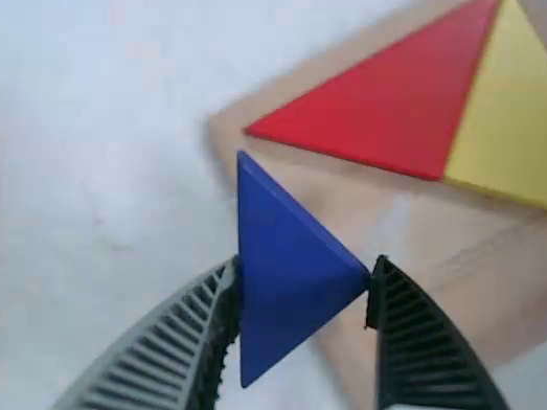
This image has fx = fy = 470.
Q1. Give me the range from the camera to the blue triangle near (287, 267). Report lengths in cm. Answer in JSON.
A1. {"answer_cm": 11.8}

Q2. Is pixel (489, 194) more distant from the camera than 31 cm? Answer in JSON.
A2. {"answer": false}

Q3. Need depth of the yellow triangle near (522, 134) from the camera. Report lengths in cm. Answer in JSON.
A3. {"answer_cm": 15.9}

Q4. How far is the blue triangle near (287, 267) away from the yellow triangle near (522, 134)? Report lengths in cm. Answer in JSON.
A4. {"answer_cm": 9.9}

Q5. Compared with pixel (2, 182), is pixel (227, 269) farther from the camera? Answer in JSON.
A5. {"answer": false}

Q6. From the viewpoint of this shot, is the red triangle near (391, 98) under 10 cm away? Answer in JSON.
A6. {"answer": false}

